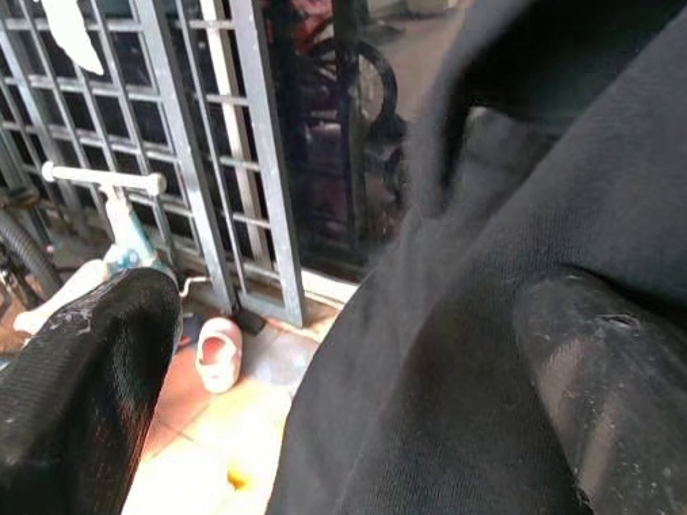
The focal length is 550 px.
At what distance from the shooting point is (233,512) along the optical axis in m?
0.920

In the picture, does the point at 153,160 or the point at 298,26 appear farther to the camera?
the point at 153,160

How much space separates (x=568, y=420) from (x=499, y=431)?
21 mm

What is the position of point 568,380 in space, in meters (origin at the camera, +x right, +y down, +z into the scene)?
(0.034, 0.018, 0.084)

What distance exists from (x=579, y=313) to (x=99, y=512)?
7.2 cm

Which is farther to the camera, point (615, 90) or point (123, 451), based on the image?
point (615, 90)

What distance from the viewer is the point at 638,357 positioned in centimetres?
7.2

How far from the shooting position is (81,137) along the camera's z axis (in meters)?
1.235

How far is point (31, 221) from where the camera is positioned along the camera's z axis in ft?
4.649

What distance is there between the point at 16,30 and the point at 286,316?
33.79 inches

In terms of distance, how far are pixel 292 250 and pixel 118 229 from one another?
36.4 centimetres

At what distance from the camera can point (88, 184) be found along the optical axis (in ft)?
4.241

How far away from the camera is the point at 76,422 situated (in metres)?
0.060

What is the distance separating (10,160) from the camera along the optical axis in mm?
1437

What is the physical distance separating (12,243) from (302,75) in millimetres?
685

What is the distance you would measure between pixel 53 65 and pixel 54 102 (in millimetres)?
100

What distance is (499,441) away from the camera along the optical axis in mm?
102

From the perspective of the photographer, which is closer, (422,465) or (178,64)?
(422,465)

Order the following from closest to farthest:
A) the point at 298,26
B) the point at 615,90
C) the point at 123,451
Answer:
the point at 123,451
the point at 615,90
the point at 298,26

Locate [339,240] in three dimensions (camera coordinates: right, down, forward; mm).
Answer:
(-10, -36, 1190)

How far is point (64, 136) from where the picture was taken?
1278 mm

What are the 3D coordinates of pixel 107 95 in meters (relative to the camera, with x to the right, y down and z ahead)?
(-0.489, -0.336, 1.123)

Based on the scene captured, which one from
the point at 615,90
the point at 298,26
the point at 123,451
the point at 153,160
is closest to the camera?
the point at 123,451
